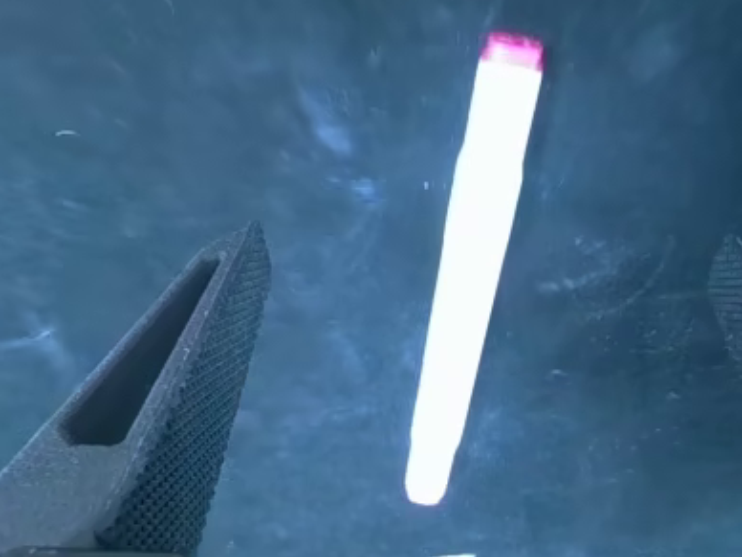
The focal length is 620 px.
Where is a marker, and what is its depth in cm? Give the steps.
Pixel: (471, 261)
Edges: (438, 263), (500, 276)
Apparent size = sqrt((500 - 438)^2 + (276 - 263)^2) = 63 px
Real size: about 1.7 cm
Depth = focal length * real size / apparent size = 620 * 1.7 / 63 = 16.7 cm
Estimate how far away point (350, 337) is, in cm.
19.3
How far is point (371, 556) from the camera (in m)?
0.25
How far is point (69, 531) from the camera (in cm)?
6.7
